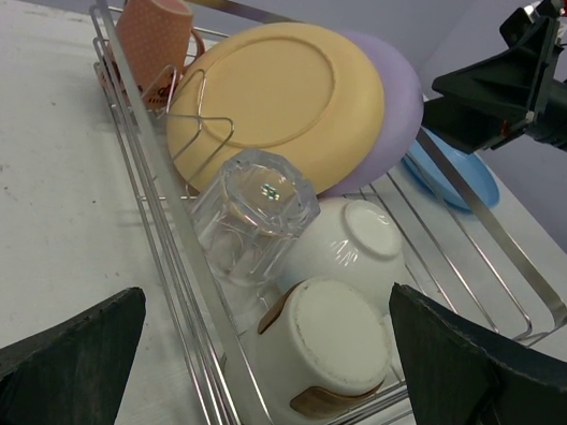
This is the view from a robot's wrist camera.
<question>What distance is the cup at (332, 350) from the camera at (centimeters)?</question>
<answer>20.4 cm</answer>
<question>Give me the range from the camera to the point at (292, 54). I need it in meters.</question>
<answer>0.366 m</answer>
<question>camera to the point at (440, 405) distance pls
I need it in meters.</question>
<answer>0.101 m</answer>
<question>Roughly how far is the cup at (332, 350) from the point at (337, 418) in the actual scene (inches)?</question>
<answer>1.7 in</answer>
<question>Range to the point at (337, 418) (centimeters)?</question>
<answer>21.7 cm</answer>
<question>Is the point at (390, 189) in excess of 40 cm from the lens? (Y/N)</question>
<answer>Y</answer>
